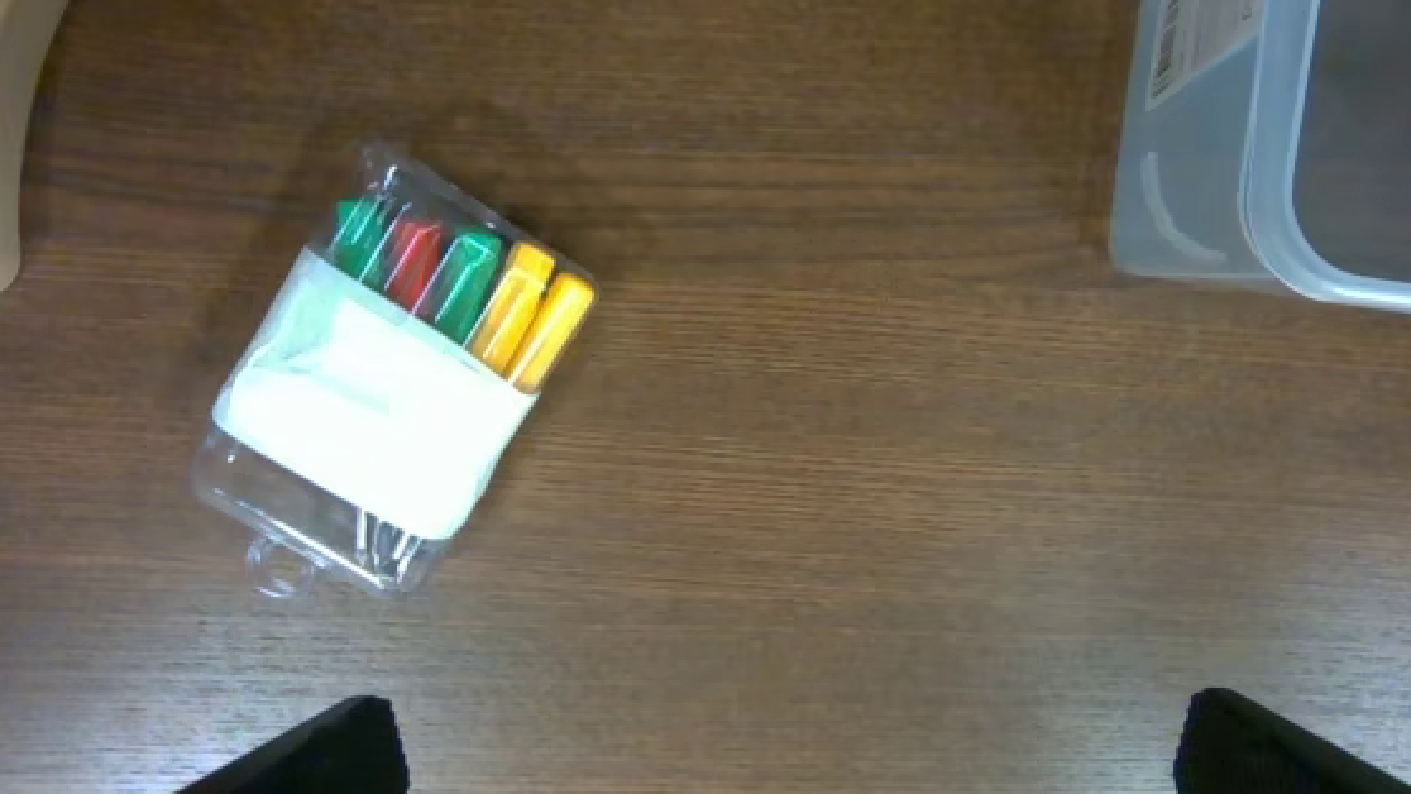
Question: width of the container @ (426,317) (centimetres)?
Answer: 6.9

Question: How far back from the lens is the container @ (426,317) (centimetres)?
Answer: 21.8

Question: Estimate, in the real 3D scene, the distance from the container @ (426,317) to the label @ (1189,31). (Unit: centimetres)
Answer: 21.1

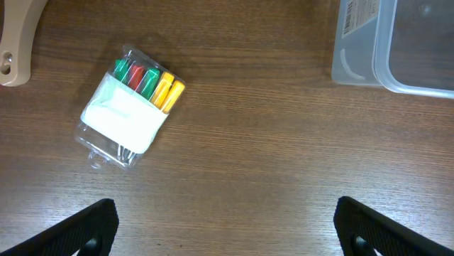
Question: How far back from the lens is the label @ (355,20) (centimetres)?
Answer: 19.2

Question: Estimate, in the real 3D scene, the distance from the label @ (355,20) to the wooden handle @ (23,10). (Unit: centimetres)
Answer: 30.8

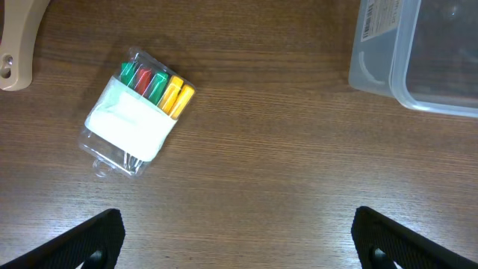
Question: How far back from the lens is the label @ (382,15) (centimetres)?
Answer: 18.0

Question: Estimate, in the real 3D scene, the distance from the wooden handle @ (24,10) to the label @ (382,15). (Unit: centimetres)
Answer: 30.9

